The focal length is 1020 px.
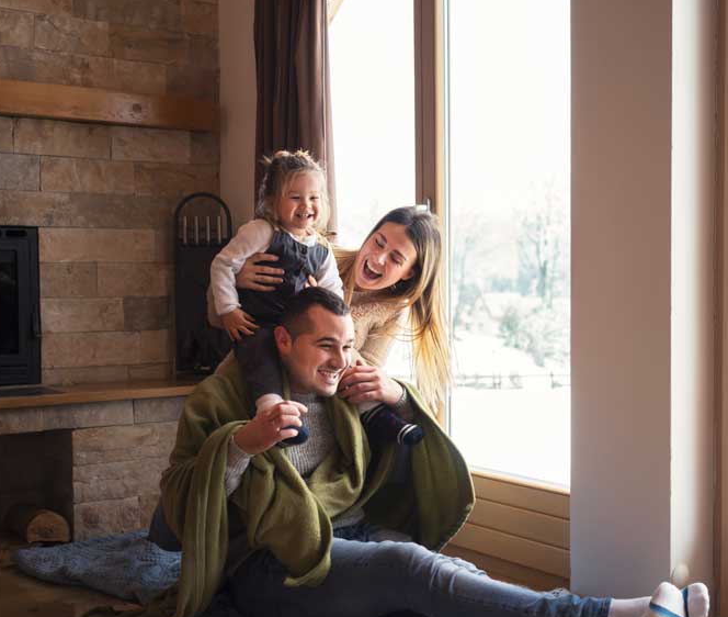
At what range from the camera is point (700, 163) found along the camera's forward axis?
273 cm

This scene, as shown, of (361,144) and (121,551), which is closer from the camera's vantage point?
(121,551)

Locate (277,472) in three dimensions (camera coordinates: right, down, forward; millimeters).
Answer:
(-220, 420, 2603)

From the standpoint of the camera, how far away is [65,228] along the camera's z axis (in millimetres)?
4319

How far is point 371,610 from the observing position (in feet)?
8.33

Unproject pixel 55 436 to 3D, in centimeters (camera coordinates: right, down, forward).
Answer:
(-127, 53, 416)

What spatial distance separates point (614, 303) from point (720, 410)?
402mm

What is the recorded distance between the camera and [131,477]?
4.00 metres

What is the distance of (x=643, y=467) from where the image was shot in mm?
2743

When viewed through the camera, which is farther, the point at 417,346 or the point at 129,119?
the point at 129,119

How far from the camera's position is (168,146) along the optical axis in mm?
4610

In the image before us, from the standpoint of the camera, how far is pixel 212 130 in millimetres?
4671

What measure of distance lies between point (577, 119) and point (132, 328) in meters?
2.38

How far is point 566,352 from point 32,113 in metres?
2.40

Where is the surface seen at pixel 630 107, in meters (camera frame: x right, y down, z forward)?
(0.71, -0.54, 2.75)

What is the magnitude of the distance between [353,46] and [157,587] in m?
2.24

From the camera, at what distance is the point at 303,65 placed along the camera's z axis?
3.97 metres

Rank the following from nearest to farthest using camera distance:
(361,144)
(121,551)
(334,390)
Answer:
(334,390) → (121,551) → (361,144)

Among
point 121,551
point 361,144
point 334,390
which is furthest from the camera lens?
point 361,144

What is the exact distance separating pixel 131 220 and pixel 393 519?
7.05ft

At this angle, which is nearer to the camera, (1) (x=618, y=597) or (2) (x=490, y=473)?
(1) (x=618, y=597)

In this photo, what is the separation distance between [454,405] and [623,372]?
1.03 m

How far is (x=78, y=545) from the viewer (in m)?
3.60
